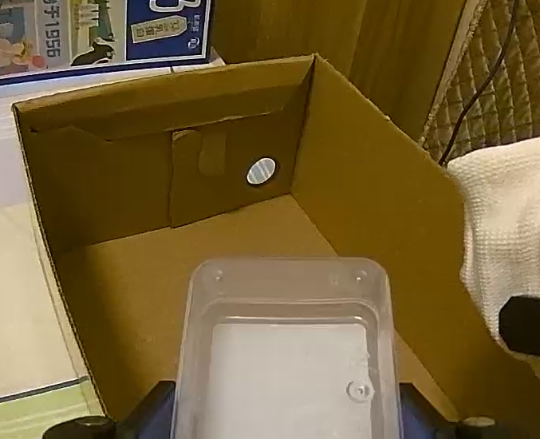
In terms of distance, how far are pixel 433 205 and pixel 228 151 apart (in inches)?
6.14

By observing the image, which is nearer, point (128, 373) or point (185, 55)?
point (128, 373)

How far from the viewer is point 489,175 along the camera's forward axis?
0.600 feet

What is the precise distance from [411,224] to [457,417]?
0.416ft

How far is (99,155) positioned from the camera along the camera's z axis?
0.369 m

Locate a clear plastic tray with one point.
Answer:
(288,407)

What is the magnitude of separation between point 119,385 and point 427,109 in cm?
81.4

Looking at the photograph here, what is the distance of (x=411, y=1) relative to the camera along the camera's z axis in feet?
2.756

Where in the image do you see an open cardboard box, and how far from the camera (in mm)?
(367, 128), 372 mm

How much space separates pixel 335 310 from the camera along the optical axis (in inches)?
5.55

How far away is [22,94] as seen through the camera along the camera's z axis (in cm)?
55.5

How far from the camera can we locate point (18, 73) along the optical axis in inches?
22.15

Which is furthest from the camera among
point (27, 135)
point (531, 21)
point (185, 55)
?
point (531, 21)

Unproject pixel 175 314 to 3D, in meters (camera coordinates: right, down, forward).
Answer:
(-0.062, 0.062, 0.384)

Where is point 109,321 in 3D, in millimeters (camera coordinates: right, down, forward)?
(-103, 65, 370)

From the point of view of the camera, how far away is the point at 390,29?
0.856 meters

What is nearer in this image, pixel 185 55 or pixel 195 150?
pixel 195 150

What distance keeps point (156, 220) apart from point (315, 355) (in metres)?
0.314

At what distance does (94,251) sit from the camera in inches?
16.23
